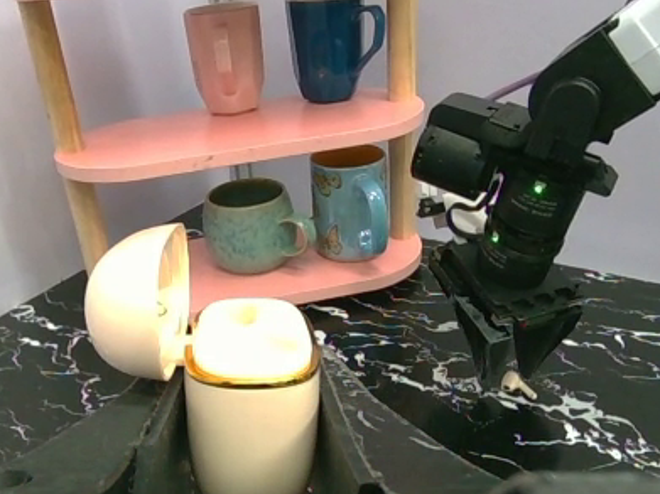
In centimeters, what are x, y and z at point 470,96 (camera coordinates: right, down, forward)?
(10.1, -10.9, 49.9)

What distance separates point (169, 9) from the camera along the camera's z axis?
89.7 centimetres

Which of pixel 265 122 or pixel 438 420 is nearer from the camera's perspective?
pixel 438 420

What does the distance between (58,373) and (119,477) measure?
633 mm

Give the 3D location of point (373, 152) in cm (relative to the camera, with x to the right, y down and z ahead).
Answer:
(4.7, -10.3, 73.8)

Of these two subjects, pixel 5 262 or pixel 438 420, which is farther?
pixel 5 262

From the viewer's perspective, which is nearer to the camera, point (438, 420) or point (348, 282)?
point (438, 420)

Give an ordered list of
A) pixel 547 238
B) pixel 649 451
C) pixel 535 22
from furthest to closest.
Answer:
pixel 535 22 > pixel 649 451 > pixel 547 238

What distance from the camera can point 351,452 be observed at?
8.5 centimetres

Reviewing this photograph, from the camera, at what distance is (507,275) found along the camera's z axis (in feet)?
1.70

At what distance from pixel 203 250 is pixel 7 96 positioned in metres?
0.28

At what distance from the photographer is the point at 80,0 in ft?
2.53

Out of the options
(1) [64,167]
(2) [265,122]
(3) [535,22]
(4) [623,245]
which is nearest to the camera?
(1) [64,167]

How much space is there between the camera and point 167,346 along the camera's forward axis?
105mm

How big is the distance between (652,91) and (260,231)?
41.3 cm

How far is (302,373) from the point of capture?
10.4cm

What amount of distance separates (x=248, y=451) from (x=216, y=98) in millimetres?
667

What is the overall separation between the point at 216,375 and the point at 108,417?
0.057 ft

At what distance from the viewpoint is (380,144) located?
2.504 ft

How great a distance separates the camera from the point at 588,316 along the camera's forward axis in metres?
0.69

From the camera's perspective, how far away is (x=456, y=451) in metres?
0.53

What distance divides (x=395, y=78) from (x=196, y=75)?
8.55 inches

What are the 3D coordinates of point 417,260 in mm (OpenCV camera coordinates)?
(99, 16, 775)
